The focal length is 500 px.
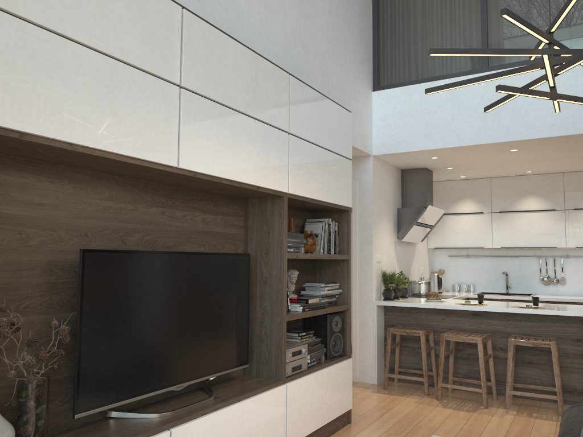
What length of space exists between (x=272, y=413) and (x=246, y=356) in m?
0.37

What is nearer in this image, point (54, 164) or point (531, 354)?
point (54, 164)

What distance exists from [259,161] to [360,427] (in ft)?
7.39

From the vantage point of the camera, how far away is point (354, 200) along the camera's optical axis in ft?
18.0

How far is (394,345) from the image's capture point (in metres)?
5.14

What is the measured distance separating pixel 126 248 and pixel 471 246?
5424 millimetres

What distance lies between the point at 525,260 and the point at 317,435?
4507mm

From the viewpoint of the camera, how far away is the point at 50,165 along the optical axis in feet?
7.07

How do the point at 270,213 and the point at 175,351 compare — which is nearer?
the point at 175,351

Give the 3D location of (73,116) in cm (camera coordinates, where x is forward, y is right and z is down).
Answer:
(188, -81, -38)

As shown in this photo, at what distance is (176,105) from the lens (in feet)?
7.73

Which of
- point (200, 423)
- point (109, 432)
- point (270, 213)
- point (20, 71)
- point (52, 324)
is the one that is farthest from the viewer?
point (270, 213)

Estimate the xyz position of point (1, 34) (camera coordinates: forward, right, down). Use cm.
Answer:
(166, -95, -61)

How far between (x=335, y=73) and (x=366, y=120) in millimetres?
799

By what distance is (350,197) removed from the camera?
159 inches

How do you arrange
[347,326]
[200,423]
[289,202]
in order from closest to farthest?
1. [200,423]
2. [289,202]
3. [347,326]

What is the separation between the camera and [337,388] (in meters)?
3.73

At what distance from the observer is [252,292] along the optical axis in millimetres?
3276

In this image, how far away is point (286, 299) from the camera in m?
3.17

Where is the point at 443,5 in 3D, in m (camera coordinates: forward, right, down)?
(5.20, 1.56, -2.20)

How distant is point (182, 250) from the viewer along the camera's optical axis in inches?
112

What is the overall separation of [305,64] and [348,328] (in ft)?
7.16
